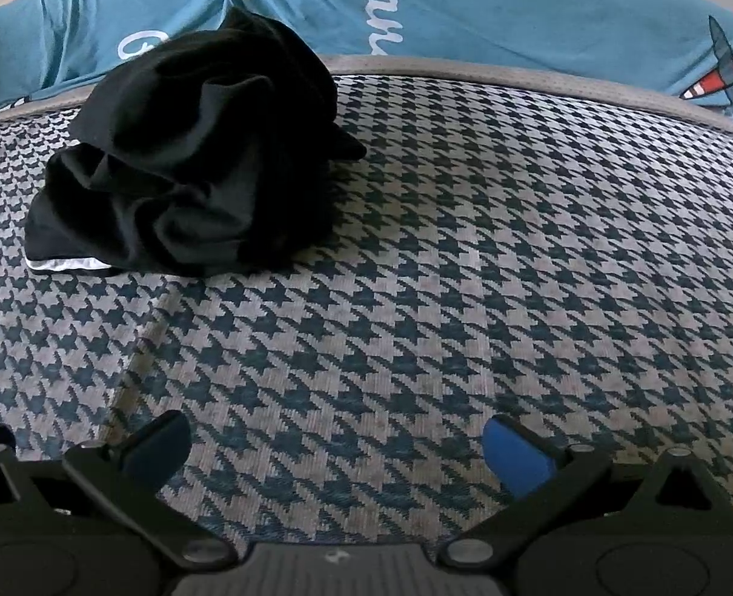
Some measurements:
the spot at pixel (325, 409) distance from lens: 20.0 centimeters
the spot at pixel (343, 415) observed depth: 19.8 centimeters
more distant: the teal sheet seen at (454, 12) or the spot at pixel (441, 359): The teal sheet seen at (454, 12)
